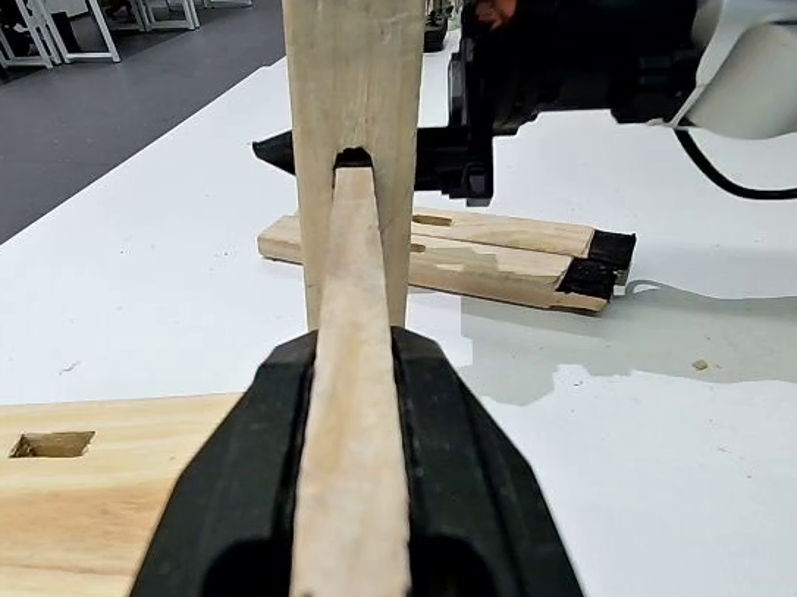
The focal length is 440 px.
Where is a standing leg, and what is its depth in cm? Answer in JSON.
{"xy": [351, 122], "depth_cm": 12.7}
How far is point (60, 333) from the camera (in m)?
0.306
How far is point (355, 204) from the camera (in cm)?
11.4
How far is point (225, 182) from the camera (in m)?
0.466
